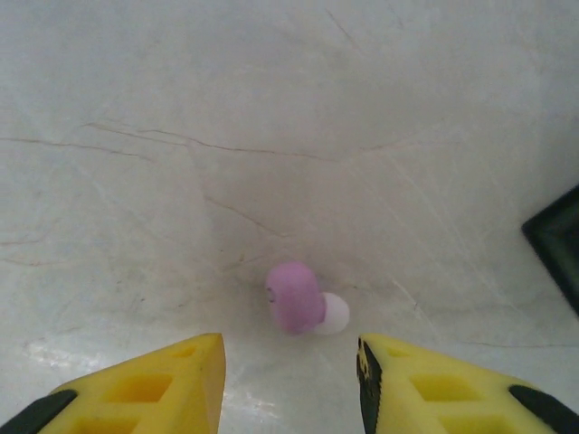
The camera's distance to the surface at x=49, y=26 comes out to 100 mm.
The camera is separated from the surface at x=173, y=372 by 70 mm.
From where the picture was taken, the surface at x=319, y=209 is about 110 mm away.
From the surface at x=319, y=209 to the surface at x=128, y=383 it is 68 mm.
